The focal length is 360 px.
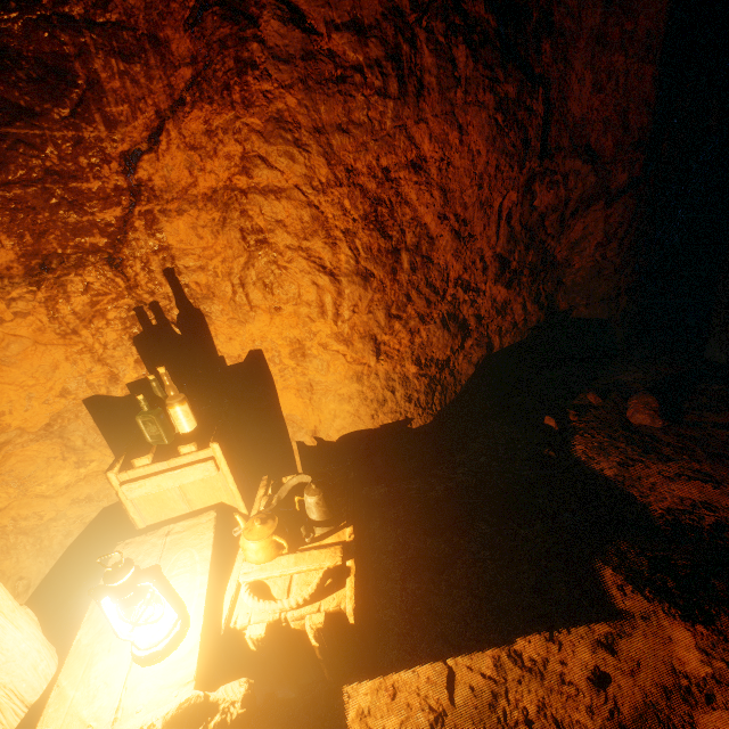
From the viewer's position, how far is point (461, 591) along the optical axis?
2.03m

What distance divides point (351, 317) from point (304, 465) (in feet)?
4.66

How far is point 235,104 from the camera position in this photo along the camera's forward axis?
2.21m

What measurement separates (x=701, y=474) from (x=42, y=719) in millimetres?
3897

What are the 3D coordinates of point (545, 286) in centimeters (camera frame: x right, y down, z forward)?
(183, -79, 370)

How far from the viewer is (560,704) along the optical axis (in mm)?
1522

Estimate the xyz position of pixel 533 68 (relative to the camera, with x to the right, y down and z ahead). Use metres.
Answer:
(1.23, -2.14, 2.64)

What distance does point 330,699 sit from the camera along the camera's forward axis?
5.79 feet

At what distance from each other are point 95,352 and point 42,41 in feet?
6.09

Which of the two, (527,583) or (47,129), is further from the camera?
(47,129)

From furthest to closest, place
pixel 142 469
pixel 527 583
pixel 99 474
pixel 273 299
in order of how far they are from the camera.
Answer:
pixel 99 474
pixel 273 299
pixel 142 469
pixel 527 583

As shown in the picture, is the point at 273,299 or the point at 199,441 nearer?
the point at 199,441

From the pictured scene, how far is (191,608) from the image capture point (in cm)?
168

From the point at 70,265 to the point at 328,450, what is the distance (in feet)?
7.37

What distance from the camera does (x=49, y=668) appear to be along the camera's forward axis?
154 centimetres

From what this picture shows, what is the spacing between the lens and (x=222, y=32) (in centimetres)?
212

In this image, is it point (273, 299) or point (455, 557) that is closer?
point (455, 557)

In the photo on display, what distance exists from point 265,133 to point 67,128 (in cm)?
122

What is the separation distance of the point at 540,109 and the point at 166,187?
2.82m

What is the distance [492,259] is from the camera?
329 centimetres

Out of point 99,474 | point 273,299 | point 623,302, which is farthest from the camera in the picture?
point 623,302

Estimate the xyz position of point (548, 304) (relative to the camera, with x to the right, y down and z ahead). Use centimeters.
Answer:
(193, -63, 381)

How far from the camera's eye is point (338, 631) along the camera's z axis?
1.71 m
